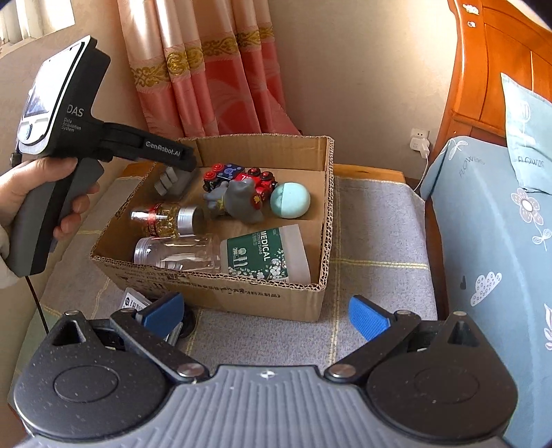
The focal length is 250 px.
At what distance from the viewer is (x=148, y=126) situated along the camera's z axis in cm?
53.7

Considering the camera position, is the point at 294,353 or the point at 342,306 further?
the point at 342,306

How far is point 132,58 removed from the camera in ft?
1.268

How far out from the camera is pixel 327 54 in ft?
2.538

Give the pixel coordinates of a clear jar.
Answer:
(176,253)

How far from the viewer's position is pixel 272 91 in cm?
82.6

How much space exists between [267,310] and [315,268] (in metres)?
0.071

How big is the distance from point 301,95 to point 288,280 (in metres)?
0.941

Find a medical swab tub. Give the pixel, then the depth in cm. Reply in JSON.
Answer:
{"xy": [265, 257], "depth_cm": 24.2}

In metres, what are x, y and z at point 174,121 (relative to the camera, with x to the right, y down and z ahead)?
(-0.205, -0.258, 0.505)

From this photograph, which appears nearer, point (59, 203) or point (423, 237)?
point (59, 203)

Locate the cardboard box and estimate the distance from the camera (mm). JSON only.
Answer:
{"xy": [214, 289], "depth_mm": 222}

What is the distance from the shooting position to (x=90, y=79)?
0.412 feet

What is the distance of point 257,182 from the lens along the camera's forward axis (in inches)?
13.21

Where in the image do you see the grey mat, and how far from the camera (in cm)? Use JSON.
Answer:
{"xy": [375, 241], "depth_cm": 31.1}

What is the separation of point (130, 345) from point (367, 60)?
107.0 centimetres

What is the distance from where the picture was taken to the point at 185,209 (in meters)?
0.289

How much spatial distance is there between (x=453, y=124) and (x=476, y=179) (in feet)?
0.891

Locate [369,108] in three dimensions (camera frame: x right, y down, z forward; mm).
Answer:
(424, -530, 908)

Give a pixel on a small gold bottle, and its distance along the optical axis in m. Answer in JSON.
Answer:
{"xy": [165, 220], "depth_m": 0.288}

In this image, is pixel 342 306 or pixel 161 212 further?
pixel 161 212

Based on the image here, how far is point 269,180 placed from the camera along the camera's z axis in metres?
0.343
